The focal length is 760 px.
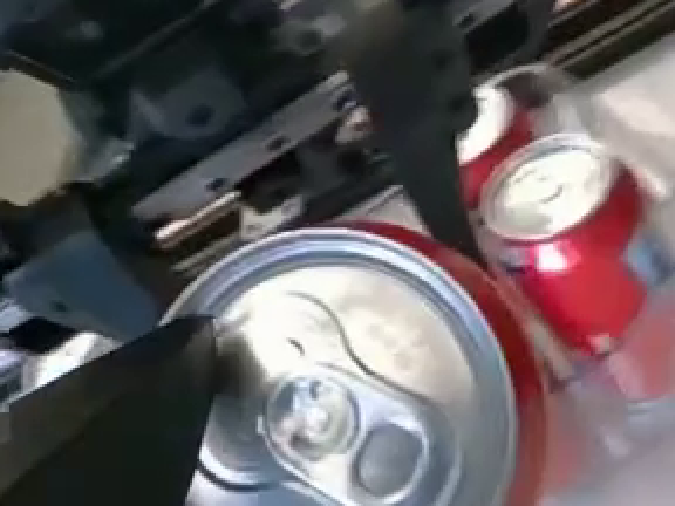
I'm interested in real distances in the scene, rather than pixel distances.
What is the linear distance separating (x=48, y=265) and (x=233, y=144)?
0.056m

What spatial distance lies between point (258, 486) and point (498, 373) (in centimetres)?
3.8

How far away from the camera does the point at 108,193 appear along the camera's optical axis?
20.6 centimetres

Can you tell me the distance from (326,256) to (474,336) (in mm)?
25

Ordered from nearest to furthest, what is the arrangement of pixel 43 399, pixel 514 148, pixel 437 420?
pixel 43 399 → pixel 437 420 → pixel 514 148

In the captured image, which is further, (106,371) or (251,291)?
(251,291)

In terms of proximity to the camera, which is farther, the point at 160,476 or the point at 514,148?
the point at 514,148

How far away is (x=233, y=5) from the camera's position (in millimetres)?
193

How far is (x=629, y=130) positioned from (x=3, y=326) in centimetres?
39.0

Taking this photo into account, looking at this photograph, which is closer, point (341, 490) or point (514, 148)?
point (341, 490)

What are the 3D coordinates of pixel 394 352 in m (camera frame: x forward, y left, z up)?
(0.110, -0.008, -0.014)

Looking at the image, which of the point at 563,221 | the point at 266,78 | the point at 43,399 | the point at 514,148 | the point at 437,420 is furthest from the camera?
the point at 514,148

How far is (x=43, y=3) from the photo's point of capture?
0.522ft

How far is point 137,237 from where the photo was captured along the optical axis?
207 mm

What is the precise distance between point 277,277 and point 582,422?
262 mm

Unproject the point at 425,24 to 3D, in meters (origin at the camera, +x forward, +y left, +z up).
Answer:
(0.182, -0.022, 0.056)

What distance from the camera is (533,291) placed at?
0.293 meters

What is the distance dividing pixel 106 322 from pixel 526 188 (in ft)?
0.571

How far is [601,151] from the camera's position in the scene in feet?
0.941

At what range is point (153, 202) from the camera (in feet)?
0.693

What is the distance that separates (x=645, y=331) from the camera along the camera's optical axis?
29.9 cm

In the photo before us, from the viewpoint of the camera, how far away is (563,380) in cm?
31.3

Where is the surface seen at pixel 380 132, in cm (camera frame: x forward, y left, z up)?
(18.5, -1.1, 3.0)
